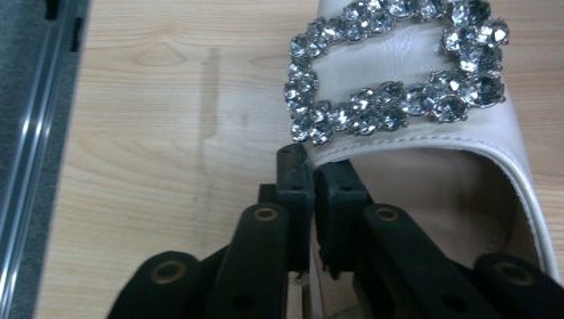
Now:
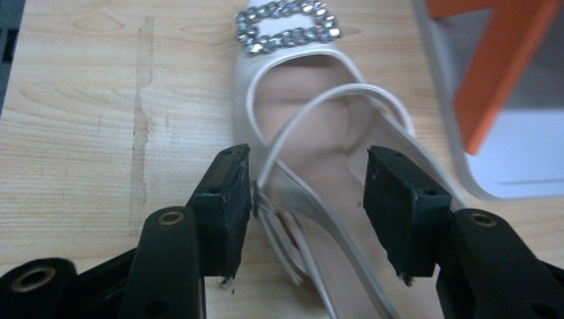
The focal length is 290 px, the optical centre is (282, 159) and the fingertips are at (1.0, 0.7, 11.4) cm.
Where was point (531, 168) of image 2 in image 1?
out of view
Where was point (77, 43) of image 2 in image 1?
[136, 82]
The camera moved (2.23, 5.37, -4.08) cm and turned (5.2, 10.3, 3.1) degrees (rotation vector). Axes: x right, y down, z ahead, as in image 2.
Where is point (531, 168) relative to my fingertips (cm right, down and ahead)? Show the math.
Match in image 1: out of view, so can't triangulate
Estimated depth ≈ 19.3 cm
Right of the camera ≈ 16.8 cm
Down from the camera ≈ 0.6 cm
Offset = (right, down, depth) - fingertips = (16.8, 0.6, 19.3) - (1.0, 0.7, 11.4) = (15.8, -0.1, 7.9) cm
Between the fingers? no
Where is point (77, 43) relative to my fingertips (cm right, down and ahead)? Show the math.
Match in image 1: (136, 82)
Lens distortion: small
Corrected for the turn = (136, 82) rotated by (-5.2, -10.3, -3.1) degrees = (63, 112)
Shift in y = 112 - 43 = 69 px
Pixels from centre = 112 - 159 = -47 px
Depth = (focal length × move down - pixels from centre × move ahead) / shift = (290 × 5.37 - (-47) × (-4.08)) / 69 = (1557.3 - 191.76) / 69 = 1365.54 / 69 = 19.8 cm
Right of the camera ≈ -14.1 cm
Down from the camera ≈ -8.1 cm
Offset = (right, down, depth) - fingertips = (-14.1, -8.1, 19.8) - (1.0, 0.7, 11.4) = (-15.1, -8.8, 8.4) cm
Between the fingers? no
